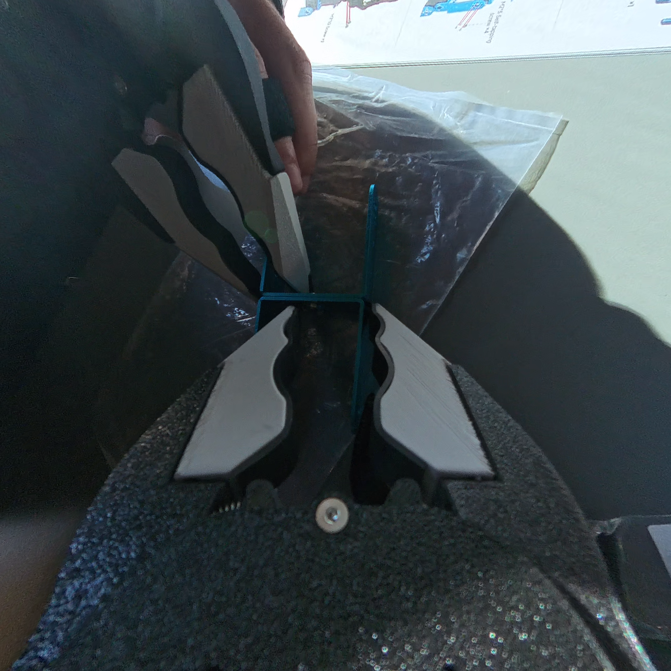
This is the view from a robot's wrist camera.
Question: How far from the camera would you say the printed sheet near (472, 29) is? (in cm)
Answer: Maybe 16.3 centimeters.

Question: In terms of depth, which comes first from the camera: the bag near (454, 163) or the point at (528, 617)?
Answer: The point at (528, 617) is nearer the lens.

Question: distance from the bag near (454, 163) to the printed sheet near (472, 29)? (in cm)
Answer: Around 8.5 centimeters.

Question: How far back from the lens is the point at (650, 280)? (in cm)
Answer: That's 12.0 centimeters.

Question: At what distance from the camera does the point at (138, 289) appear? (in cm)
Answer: Somewhere near 22.1 centimeters.

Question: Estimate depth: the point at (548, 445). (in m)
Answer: Close to 0.122 meters.

